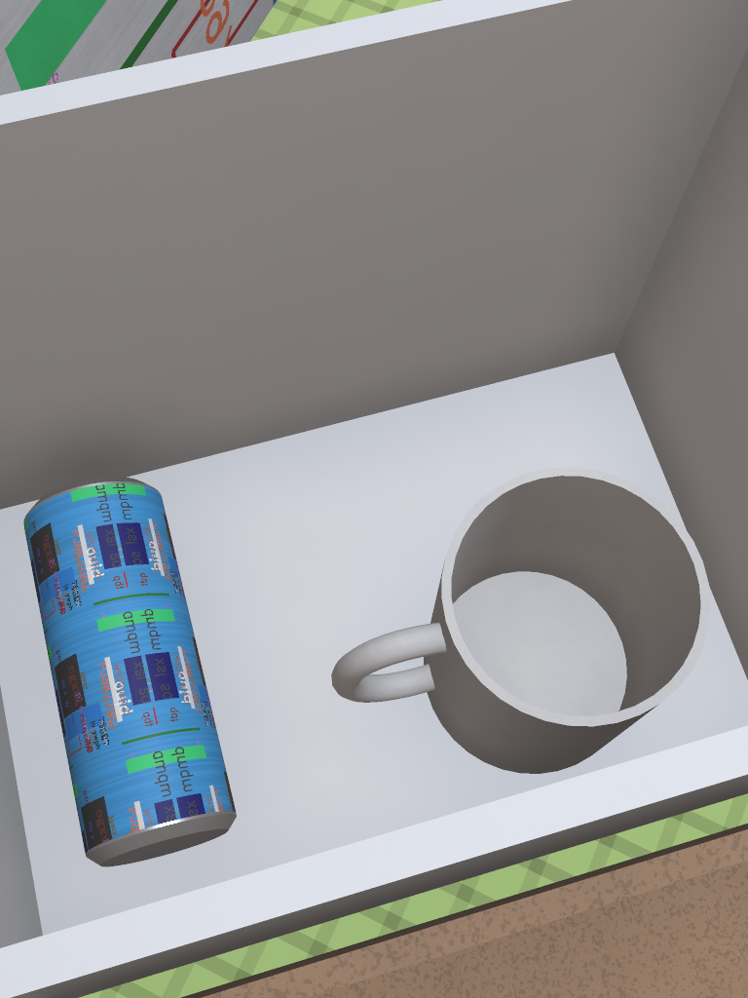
What's the depth to the spot at pixel <130, 373>?
Estimated at 395 mm.
Which is further off, the mug at <549, 622> or the can at <126, 672>?
The mug is the farther one.
From where this photo was taken, how far away is the spot at pixel <663, 377>?
Looks like 449 mm.
